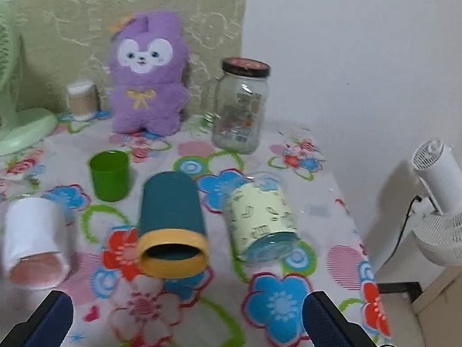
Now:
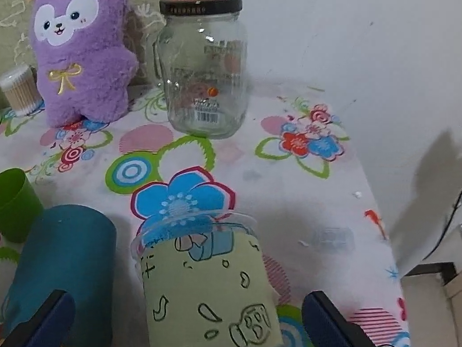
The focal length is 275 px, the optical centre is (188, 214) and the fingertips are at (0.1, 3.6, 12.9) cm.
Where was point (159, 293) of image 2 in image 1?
[246, 205]
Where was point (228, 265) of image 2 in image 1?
[277, 194]
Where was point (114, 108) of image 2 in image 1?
[171, 126]
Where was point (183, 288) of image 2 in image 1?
[259, 201]
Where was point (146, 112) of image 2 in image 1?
[191, 132]
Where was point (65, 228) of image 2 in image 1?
[179, 181]
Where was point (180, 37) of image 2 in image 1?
[231, 87]
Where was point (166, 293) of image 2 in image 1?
[250, 204]
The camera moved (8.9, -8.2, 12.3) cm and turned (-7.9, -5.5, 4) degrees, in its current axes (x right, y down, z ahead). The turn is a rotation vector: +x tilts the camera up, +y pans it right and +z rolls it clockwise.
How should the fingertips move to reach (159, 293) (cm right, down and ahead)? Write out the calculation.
Match in image 1: (246, 205)
Lens distortion: small
Corrected for the turn = (246, 205) rotated by (7.9, 5.5, -4) degrees = (273, 161)
Disparity in y = 161 - 293 = -132 px
Pixels from centre = 161 - 214 = -53 px
Depth = (focal length * move down - pixels from centre * move ahead) / disparity = (275 * (-8.2) - (-53) * 12.3) / (-132) = (-2255 - (-651.9)) / (-132) = -1603.1 / (-132) = 12.1 cm
Right of the camera = (x - centre x) * depth / focal length = (159 - 188) * 12.1 / 275 = -1.3 cm
Down from the camera = (y - centre y) * depth / focal length = (293 - 214) * 12.1 / 275 = 3.5 cm
Offset = (right, down, depth) - fingertips = (-1.3, 3.5, 12.1) - (0.1, 3.6, 12.9) = (-1.4, -0.1, -0.8) cm
Between the fingers? yes
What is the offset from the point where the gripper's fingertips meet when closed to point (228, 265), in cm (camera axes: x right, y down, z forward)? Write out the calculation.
Match in image 1: (277, 194)
Lens distortion: small
Corrected for the turn = (277, 194) rotated by (7.9, 5.5, -4) degrees = (306, 146)
Disparity in y = 146 - 265 = -119 px
Pixels from centre = 146 - 214 = -68 px
Depth = (focal length * move down - pixels from centre * move ahead) / disparity = (275 * (-8.2) - (-68) * 12.3) / (-119) = (-2255 - (-836.4)) / (-119) = -1418.6 / (-119) = 11.9 cm
Right of the camera = (x - centre x) * depth / focal length = (228 - 188) * 11.9 / 275 = 1.7 cm
Down from the camera = (y - centre y) * depth / focal length = (265 - 214) * 11.9 / 275 = 2.2 cm
Offset = (right, down, depth) - fingertips = (1.7, 2.2, 11.9) - (0.1, 3.6, 12.9) = (1.6, -1.4, -1.0) cm
Between the fingers? maybe
